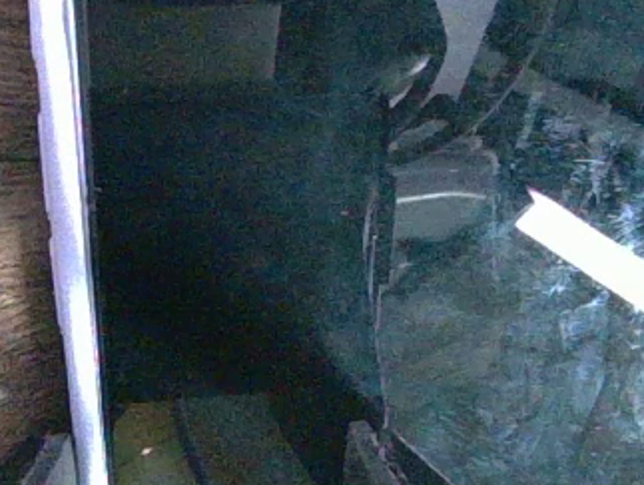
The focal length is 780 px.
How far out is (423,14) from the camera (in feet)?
0.31

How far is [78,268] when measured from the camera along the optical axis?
0.280ft

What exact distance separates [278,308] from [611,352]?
54mm

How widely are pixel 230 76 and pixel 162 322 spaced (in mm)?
30

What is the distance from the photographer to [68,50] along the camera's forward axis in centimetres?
7.8

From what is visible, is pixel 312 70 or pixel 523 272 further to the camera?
pixel 523 272

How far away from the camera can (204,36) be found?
8.4 cm

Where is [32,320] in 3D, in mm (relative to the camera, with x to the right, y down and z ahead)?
(-33, 9, 87)

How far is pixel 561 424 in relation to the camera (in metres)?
0.12

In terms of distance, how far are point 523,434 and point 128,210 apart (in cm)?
6.9

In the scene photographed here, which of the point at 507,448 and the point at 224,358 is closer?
the point at 224,358

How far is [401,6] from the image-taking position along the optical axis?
3.65 inches

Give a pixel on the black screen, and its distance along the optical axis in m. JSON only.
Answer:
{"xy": [220, 208], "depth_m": 0.091}

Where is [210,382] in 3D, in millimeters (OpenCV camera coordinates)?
(-14, 17, 98)

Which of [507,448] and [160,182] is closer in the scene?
[160,182]

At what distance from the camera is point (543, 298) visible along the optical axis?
0.12 metres

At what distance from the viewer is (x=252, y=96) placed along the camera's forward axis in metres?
0.09
